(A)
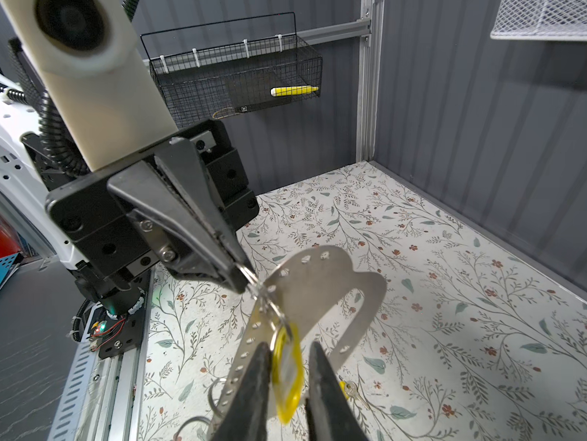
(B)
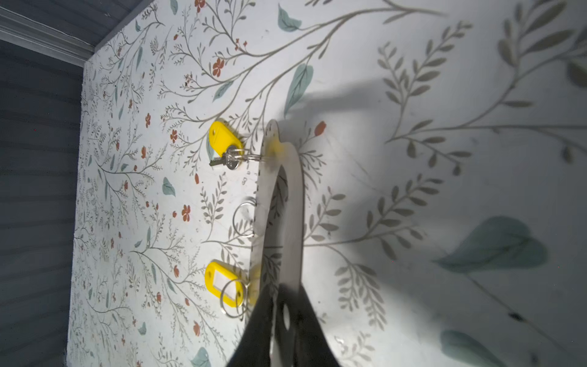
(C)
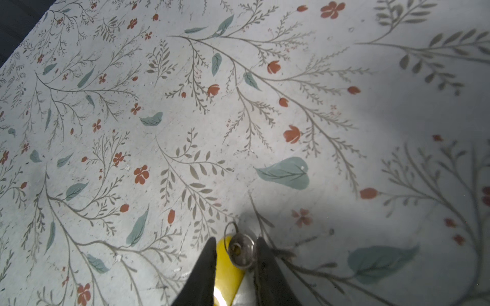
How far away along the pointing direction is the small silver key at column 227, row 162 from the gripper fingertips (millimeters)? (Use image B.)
Roughly 93 mm.
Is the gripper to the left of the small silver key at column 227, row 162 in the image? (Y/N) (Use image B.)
N
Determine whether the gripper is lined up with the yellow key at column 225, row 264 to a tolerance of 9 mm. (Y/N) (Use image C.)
N
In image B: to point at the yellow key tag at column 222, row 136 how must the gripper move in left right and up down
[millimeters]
It needs 48 mm to the left and 40 mm up.
